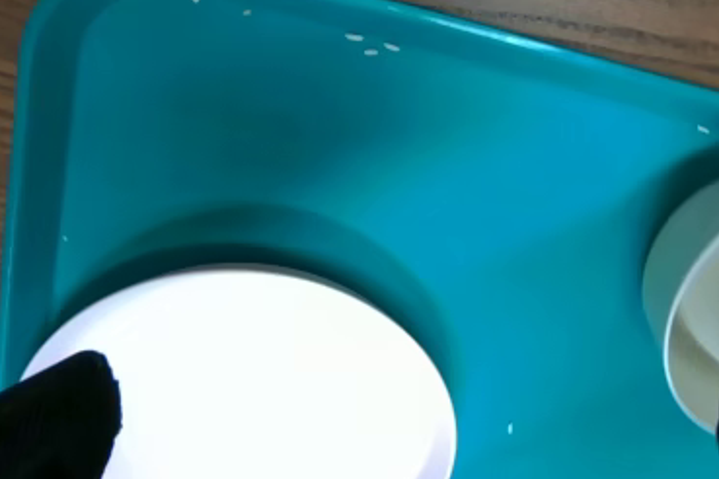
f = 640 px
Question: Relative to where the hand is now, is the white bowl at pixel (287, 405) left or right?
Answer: left

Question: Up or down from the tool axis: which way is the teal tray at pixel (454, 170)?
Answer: down

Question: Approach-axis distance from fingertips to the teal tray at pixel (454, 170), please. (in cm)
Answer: approx. 16.0 centimetres

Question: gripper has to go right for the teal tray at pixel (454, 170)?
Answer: yes

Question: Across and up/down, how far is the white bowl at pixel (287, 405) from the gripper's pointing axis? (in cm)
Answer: 6.0 centimetres left, then 15.3 centimetres down

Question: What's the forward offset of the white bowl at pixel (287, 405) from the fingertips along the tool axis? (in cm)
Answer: approx. 13.8 centimetres

